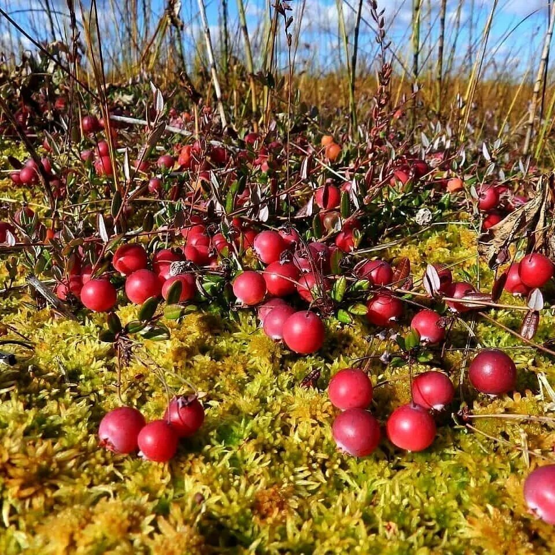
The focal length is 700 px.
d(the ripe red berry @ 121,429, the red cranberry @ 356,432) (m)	0.059
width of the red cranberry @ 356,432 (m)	0.013
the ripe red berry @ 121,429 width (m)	0.012
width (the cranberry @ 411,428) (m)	0.013
